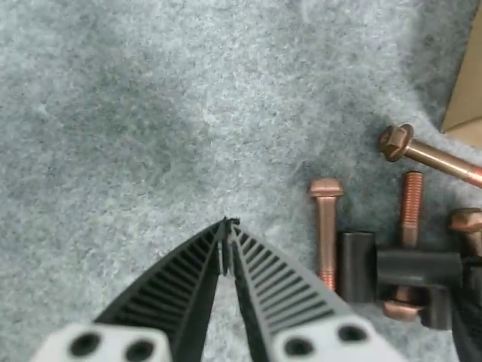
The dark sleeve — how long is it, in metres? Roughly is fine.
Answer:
about 0.03 m
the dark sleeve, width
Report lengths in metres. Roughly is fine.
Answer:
about 0.02 m
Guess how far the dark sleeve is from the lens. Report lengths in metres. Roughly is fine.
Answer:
about 0.17 m
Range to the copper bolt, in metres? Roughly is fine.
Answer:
about 0.17 m
